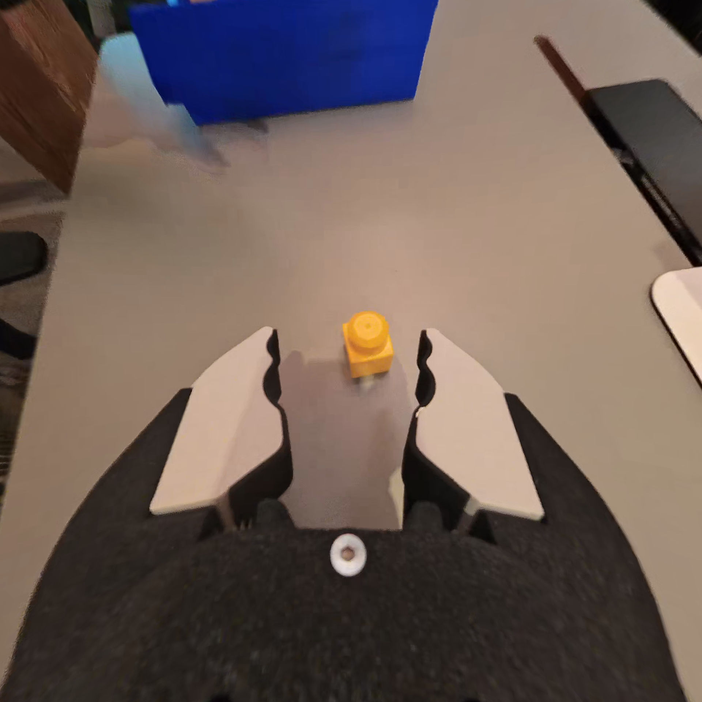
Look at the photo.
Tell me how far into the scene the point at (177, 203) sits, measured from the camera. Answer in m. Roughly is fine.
0.31 meters.
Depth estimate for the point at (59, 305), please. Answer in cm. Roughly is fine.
27 centimeters.
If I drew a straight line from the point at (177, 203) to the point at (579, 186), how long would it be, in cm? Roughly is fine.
41 centimeters.
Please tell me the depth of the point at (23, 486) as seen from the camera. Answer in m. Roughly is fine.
0.22 meters.
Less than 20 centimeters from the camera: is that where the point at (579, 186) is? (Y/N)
N.
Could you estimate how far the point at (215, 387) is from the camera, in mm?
90 millimeters.
